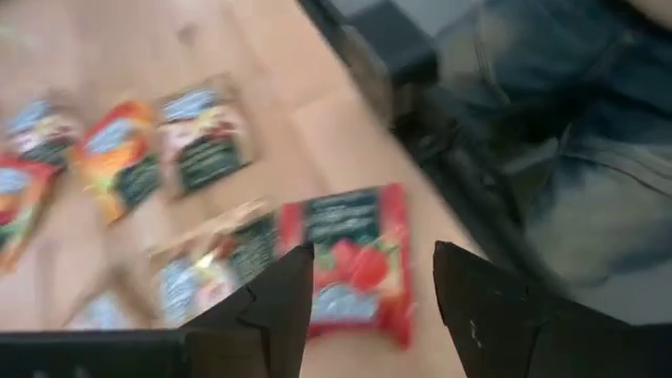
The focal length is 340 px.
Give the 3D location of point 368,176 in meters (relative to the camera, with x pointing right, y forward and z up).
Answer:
(0.016, 0.184, 0.008)

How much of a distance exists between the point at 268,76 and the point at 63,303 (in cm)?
19.1

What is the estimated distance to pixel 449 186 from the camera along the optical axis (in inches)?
6.67

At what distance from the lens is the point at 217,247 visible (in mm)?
187

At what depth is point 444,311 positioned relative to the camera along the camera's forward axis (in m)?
0.096

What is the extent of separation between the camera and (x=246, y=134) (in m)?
0.216

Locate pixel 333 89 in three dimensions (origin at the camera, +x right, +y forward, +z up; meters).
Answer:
(-0.003, 0.215, 0.065)

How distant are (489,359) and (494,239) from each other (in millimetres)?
91

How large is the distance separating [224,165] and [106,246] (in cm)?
9.0

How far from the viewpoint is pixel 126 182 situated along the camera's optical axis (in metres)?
0.225

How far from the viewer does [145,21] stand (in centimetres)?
30.2

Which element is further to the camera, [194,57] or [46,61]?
[46,61]

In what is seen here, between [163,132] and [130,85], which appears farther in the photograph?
[130,85]

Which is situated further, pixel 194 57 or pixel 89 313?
pixel 194 57

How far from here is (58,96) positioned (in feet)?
0.952

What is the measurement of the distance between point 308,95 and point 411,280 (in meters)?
0.131

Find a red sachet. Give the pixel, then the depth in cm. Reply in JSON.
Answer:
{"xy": [352, 257], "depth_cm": 16.3}

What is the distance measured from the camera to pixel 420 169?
0.583 feet
